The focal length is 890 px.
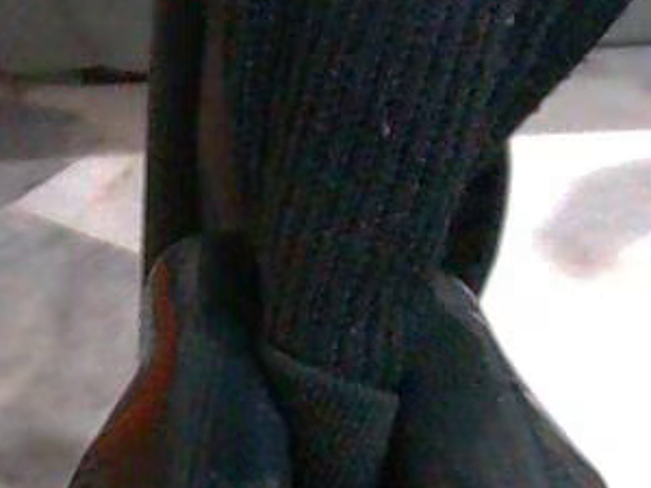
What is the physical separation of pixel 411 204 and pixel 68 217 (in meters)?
1.000

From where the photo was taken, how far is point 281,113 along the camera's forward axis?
6.1cm

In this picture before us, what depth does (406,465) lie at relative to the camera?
0.063 meters

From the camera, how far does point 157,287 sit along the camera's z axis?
0.242 ft

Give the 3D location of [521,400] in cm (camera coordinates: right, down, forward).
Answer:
(1.4, 1.2, 6.6)

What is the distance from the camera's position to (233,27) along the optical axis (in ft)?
0.205

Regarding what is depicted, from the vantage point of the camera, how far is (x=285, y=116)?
61 mm

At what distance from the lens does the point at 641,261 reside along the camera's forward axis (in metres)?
0.946

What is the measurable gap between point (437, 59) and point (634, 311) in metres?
0.910

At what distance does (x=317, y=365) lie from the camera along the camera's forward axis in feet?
0.206

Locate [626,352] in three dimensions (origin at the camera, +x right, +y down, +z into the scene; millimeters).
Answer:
(293, 107, 888)

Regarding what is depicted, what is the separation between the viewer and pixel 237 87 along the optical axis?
63 mm

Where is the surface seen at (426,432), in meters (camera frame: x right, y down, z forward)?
(0.007, 0.013, 0.063)

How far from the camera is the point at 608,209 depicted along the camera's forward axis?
985mm

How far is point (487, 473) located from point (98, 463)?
2.7cm

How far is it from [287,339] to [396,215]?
0.47 inches
